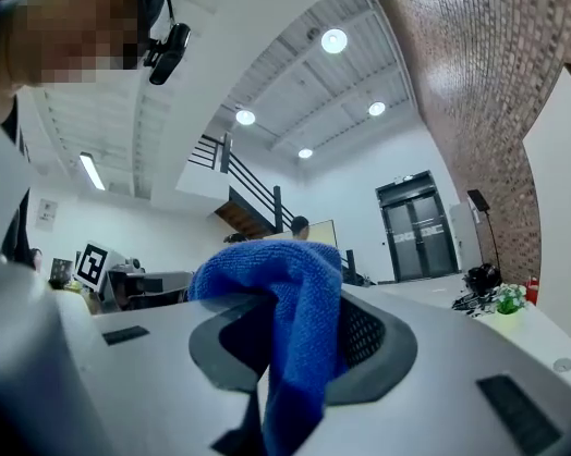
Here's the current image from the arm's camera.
Of pixel column 244, row 79 and pixel column 329, row 225, the camera is closer to pixel column 329, row 225.
Along the camera's viewing axis, the double doors located at column 421, row 230 is 13.4 ft out.
The distance from the camera to pixel column 170, row 157 is 5.9 ft.
In camera coordinates, pixel column 378, row 98 has a depth of 13.2 ft.
Between the double doors located at column 421, row 230 and pixel column 329, row 225, the distance is 11.9 ft.
